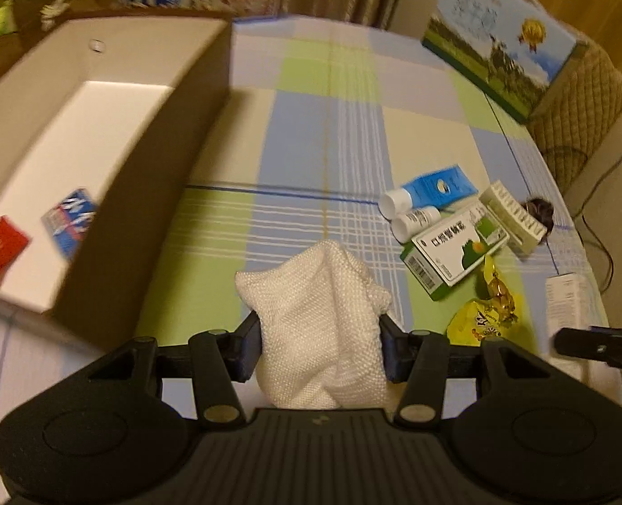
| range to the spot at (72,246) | 22 cm |
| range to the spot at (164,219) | 26 cm |
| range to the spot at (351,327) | 12 cm |
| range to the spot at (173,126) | 22 cm |
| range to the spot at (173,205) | 28 cm |
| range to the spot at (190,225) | 29 cm |
